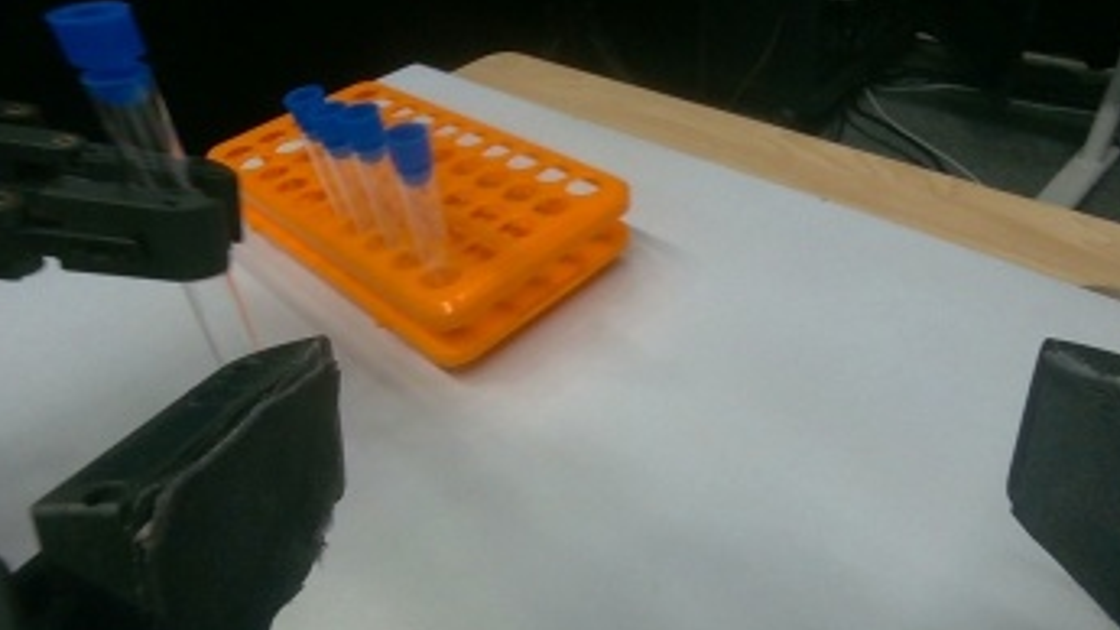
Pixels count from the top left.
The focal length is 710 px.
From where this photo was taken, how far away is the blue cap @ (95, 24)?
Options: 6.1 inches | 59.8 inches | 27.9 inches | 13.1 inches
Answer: 6.1 inches
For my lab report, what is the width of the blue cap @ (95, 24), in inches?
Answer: 0.6 inches
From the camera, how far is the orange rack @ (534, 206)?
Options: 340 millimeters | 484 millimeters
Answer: 340 millimeters
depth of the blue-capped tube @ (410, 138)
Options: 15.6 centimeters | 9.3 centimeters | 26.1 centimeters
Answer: 26.1 centimeters
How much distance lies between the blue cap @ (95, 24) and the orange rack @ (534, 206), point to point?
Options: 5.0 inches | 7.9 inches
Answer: 7.9 inches
